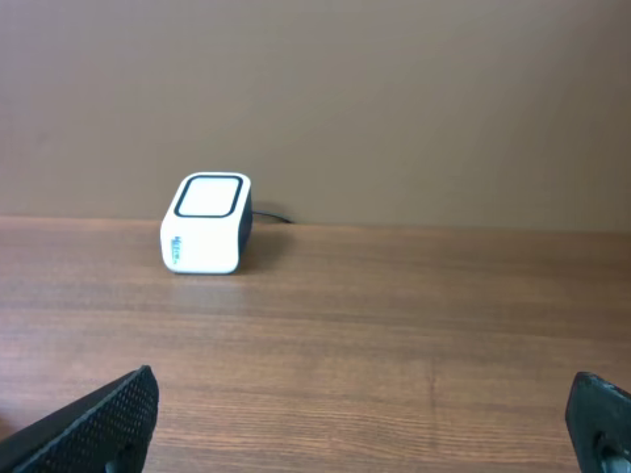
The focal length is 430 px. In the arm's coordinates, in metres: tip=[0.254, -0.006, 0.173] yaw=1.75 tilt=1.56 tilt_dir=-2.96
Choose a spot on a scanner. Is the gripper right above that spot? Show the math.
Scanner: at (207, 225)
Where the gripper would land: below the image
Error right in the image ≈ -0.177 m
Error up in the image ≈ 0.371 m
Image right, in the arm's axes = (cos(yaw), sin(yaw)) = (cos(1.75), sin(1.75)) = (-0.178, 0.984)
Image up, in the arm's axes = (-sin(yaw), cos(yaw)) = (-0.984, -0.178)
Move = error right · image right + error up · image up = -0.177 · (-0.178, 0.984) + 0.371 · (-0.984, -0.178) = (-0.334, -0.240) m
Goal = tip + move = (0.254, -0.006) + (-0.334, -0.240) = (-0.080, -0.246) m
Distance to move = √((-0.334)² + (-0.240)²) = 0.411 m
Lined up (within 0.02 m)? 0.411 ≥ 0.02, so no
